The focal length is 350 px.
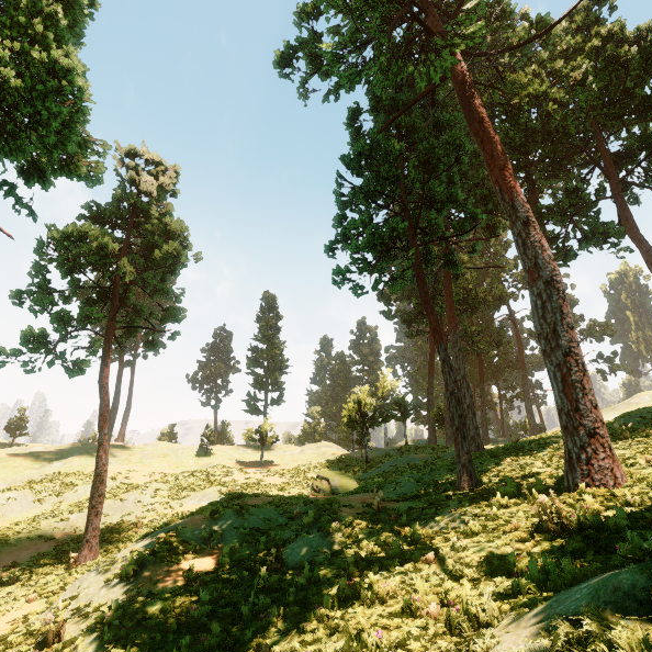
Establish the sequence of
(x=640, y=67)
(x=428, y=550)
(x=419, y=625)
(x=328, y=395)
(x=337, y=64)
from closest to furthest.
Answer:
(x=419, y=625) < (x=428, y=550) < (x=337, y=64) < (x=640, y=67) < (x=328, y=395)

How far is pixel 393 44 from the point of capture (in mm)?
21478

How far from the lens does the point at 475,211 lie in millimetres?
17477

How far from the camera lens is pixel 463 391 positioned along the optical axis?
80.9 ft

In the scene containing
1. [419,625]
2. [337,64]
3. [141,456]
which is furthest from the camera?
[141,456]

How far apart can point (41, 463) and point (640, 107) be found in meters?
54.8

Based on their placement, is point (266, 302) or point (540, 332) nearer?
point (540, 332)

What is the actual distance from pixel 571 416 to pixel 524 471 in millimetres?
4817

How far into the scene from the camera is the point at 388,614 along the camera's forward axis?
20.8ft

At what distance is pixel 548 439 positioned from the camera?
17435mm

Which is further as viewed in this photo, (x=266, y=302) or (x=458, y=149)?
(x=266, y=302)

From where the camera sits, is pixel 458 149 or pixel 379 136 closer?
pixel 379 136

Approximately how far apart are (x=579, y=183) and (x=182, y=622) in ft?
94.5

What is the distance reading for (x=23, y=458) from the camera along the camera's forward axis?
35.3m

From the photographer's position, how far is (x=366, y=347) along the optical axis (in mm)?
68679

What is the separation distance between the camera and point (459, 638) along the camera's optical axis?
4439mm

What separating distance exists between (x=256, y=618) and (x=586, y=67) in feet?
102

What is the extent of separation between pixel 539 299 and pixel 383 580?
386 inches

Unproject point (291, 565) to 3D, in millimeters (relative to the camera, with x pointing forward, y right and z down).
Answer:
(10285, -1012, 7116)

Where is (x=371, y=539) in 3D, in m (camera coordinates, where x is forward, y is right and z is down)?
(10.85, 1.44, 6.70)

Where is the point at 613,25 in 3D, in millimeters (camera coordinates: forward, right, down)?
(21041, 17164, -17897)

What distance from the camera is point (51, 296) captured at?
55.0ft

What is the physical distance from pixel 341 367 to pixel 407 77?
53481 millimetres
